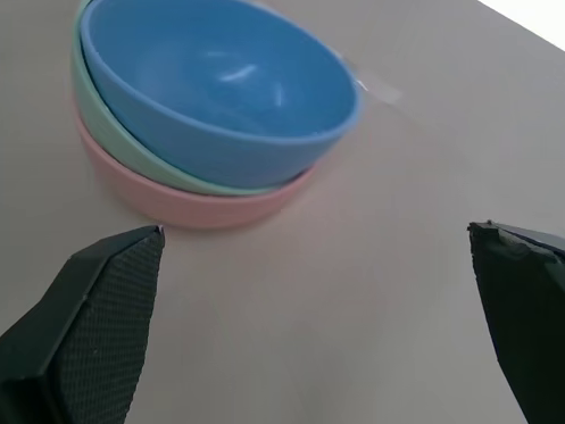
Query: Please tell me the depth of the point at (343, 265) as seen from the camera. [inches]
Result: 11.0
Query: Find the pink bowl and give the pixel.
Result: (190, 207)
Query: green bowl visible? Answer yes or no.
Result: Yes
